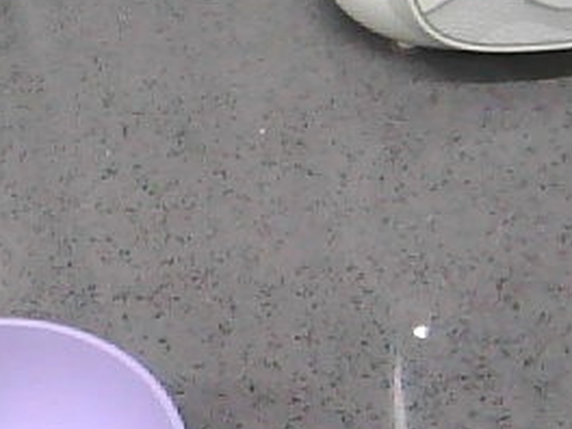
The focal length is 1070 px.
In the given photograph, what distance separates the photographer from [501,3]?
497 mm

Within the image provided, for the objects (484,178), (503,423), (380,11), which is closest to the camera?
(503,423)

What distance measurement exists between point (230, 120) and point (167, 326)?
140 mm

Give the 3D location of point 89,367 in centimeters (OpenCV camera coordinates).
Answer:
(-6.1, 4.8, 32.8)

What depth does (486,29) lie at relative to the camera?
505 millimetres

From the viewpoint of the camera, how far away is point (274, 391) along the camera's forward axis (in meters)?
0.385

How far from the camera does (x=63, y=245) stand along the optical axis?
45.0cm

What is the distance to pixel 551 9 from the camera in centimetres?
50.1

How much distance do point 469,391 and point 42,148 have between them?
0.782ft

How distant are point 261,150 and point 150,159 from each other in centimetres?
5.1

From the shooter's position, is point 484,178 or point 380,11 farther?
point 380,11

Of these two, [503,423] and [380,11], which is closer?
[503,423]

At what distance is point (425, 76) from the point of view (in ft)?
1.769

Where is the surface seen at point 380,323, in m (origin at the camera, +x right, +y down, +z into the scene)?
(0.035, 0.042, 0.409)

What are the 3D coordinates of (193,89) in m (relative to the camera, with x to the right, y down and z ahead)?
(-0.046, -0.062, 0.541)

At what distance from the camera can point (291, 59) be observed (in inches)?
21.98

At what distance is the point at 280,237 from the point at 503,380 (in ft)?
0.370

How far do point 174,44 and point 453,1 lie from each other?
0.155 meters

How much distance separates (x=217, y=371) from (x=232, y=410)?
20 mm

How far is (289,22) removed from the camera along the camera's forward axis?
58.7 cm

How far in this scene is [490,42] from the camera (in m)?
0.509

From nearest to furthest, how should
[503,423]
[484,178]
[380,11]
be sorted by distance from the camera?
[503,423]
[484,178]
[380,11]
